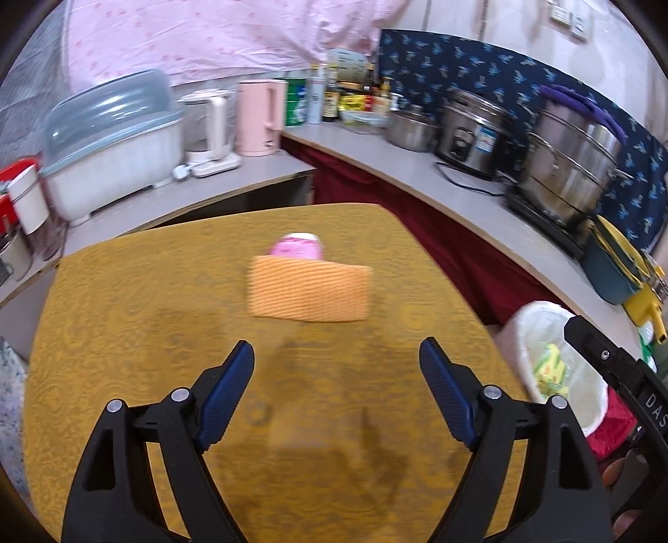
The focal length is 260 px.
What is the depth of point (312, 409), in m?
0.217
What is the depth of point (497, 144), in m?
0.614
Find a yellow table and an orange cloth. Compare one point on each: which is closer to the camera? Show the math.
Yellow table: pixel (126, 318), depth: about 24.6 cm
Orange cloth: pixel (309, 293), depth: about 27.4 cm
Compare the depths: 24.6 < 27.4
Answer: yellow table
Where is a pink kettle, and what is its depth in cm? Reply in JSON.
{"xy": [261, 117], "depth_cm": 63.4}
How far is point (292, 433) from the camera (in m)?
0.197
